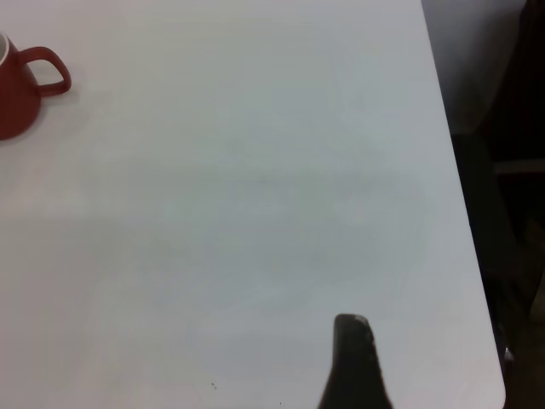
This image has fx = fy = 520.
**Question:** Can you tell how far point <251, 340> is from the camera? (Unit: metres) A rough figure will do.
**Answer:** 0.45 m

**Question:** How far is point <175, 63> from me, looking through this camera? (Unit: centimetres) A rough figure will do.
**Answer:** 60 cm

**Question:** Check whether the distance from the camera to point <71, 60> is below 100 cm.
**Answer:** yep

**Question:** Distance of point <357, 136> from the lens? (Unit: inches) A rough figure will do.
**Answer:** 22 in

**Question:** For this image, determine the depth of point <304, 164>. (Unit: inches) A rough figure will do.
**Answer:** 21 in

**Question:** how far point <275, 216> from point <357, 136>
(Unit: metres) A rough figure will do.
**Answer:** 0.13 m

